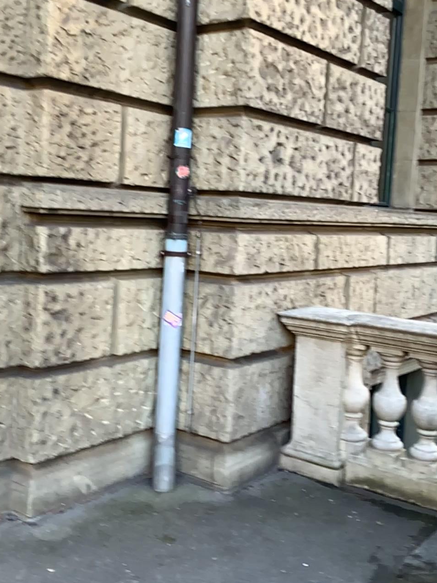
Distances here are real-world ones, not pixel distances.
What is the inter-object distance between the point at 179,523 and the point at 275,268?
5.63ft

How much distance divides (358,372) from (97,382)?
1.63 m

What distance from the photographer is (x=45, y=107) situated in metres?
3.80

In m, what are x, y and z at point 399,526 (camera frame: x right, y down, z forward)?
(0.99, 1.29, 4.04)

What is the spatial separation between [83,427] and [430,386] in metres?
2.07

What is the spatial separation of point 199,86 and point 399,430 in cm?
243

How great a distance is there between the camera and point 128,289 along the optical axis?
4.39 m

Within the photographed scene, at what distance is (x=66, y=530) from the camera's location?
12.4 ft

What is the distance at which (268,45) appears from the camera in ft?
14.8

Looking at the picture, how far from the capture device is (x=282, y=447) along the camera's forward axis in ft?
16.2

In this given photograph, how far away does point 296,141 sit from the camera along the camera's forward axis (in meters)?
4.77

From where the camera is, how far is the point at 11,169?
3698mm

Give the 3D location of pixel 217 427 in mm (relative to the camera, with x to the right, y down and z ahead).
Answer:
(-6, 831, 4514)

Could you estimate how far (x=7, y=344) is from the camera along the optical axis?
3825mm

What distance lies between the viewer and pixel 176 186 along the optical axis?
14.7ft

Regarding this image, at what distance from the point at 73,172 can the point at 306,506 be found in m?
2.31

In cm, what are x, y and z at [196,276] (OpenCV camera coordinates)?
(-13, -10, 447)

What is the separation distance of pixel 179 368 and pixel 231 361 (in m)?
0.36
